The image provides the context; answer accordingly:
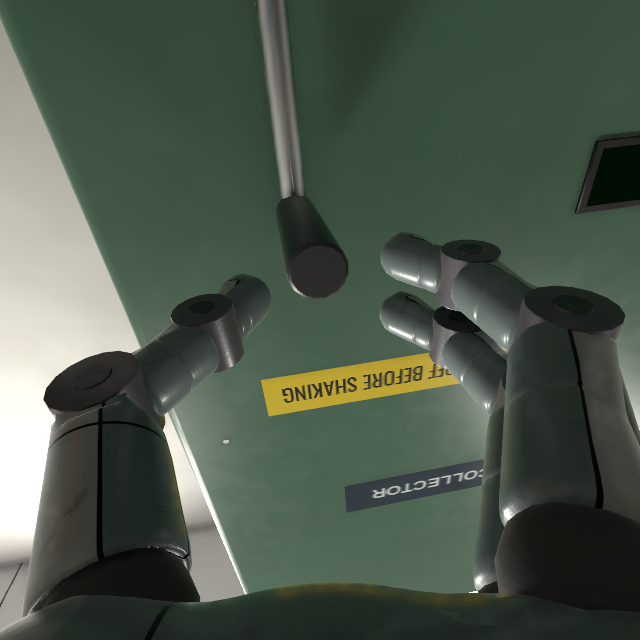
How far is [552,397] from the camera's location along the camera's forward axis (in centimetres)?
5.2

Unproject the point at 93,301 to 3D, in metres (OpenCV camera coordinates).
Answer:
(-0.777, -0.063, 1.197)

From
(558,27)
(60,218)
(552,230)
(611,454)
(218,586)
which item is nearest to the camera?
(611,454)

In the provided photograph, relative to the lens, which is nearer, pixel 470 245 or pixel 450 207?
pixel 470 245

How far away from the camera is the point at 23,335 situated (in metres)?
1.220

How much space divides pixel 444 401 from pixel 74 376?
38.3cm

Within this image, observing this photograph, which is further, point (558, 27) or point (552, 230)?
point (552, 230)

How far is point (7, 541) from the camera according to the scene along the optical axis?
5.720 ft

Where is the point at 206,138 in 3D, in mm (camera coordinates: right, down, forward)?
(-76, -121, 233)

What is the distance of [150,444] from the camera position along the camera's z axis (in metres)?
0.068

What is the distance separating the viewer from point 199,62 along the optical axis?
0.698 ft

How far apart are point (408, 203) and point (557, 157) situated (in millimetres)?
124

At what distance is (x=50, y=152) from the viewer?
0.967 metres

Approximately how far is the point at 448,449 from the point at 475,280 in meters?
0.416

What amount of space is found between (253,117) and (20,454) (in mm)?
1888

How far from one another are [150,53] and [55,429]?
23.1cm

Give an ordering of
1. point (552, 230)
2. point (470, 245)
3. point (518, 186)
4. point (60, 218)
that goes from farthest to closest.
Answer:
point (60, 218), point (552, 230), point (518, 186), point (470, 245)

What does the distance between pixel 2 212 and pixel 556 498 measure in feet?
4.630

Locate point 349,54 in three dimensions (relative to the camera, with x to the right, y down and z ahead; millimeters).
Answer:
(19, -169, 222)

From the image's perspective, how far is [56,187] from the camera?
3.318 feet

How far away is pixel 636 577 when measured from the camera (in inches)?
1.31

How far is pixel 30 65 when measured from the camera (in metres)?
0.202

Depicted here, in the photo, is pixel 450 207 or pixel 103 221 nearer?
pixel 103 221
